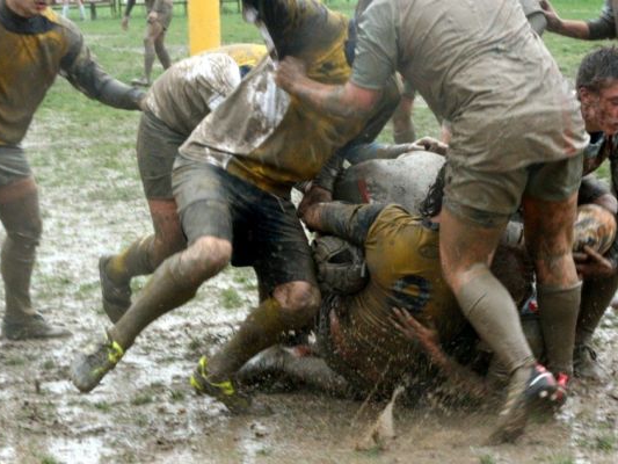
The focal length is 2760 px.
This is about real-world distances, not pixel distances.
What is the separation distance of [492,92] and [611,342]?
3739mm

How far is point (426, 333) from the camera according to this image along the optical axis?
1105cm

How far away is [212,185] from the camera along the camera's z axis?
37.4 feet

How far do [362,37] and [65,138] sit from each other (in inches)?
661

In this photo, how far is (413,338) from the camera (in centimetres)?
1113

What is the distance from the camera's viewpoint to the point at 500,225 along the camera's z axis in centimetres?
1058

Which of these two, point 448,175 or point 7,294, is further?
point 7,294

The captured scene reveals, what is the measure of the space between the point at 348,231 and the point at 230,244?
2.21 ft

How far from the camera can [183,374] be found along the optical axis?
1288cm

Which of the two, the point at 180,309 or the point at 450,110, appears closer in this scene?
the point at 450,110

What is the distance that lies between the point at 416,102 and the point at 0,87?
1515cm

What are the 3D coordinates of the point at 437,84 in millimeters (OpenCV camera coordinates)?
(487, -560, 10436)

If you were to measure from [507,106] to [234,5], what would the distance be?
63034 millimetres

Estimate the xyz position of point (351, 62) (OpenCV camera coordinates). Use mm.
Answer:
(177, -702, 11398)

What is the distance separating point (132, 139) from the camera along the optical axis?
87.2ft

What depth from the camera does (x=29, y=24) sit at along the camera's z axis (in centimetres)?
1365

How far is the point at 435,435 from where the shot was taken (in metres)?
10.8

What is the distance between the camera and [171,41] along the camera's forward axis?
162 feet

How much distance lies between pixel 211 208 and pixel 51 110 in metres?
20.0

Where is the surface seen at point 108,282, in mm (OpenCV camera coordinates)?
(-1022, 257, 14050)

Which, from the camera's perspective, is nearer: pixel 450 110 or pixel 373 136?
pixel 450 110
